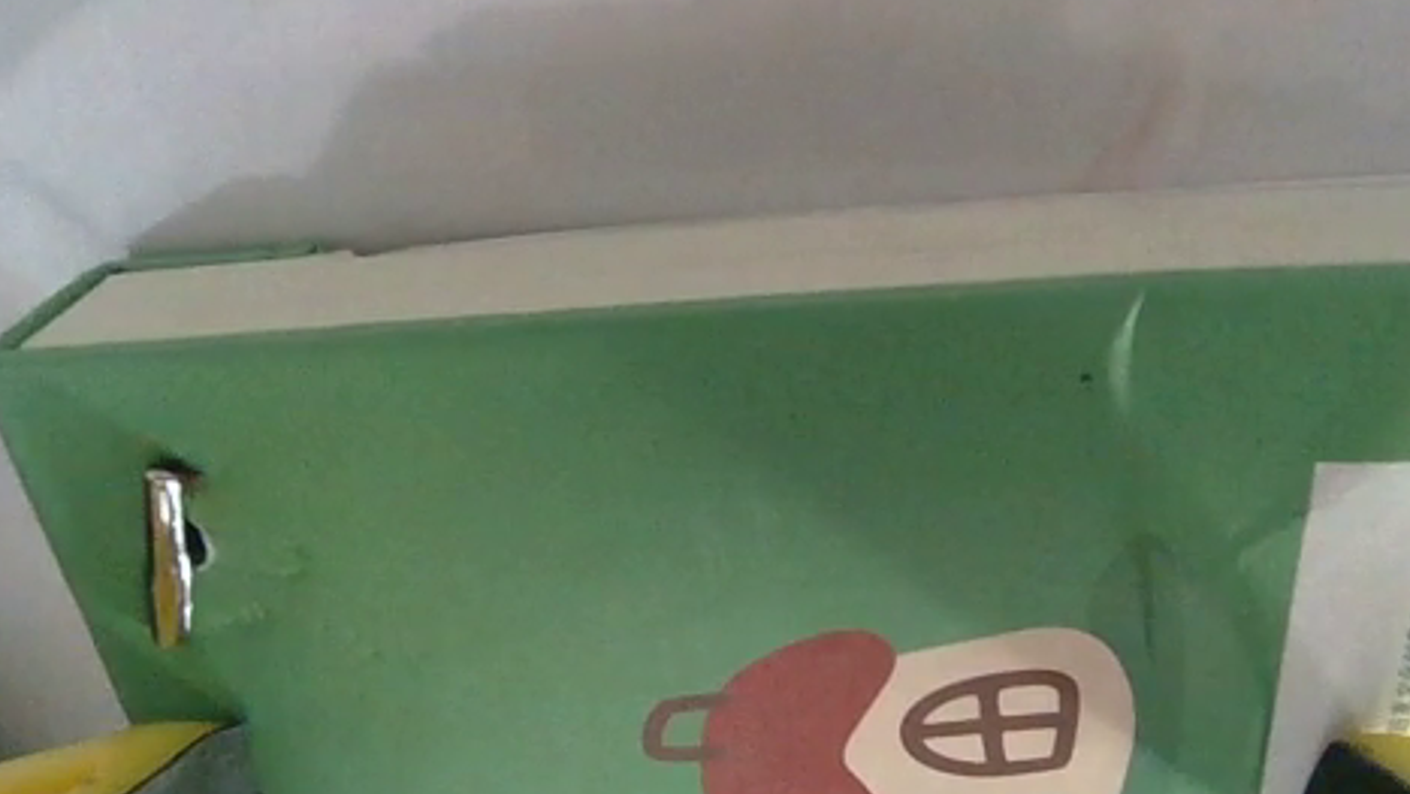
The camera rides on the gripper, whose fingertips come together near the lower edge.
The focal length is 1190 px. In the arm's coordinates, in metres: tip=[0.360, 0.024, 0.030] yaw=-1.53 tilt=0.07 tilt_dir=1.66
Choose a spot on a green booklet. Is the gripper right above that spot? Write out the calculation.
Green booklet: at (714, 544)
Spot straight below the gripper: (780, 788)
Gap right in the picture ≈ -0.005 m
Gap up in the picture ≈ 0.024 m
Picture right, in the arm's axes = (cos(yaw), sin(yaw)) = (cos(-1.53), sin(-1.53)) = (0.041, -0.999)
Picture up, in the arm's axes = (-sin(yaw), cos(yaw)) = (0.999, 0.041)
Move = gap right * picture right + gap up * picture up = -0.005 * (0.041, -0.999) + 0.024 * (0.999, 0.041) = (0.024, 0.006) m
Target = tip + move = (0.360, 0.024) + (0.024, 0.006) = (0.384, 0.030) m
Distance to move = sqrt(0.024^2 + 0.006^2) = 0.025 m
Lined up (within 0.02 m)? 0.025 >= 0.02, so no
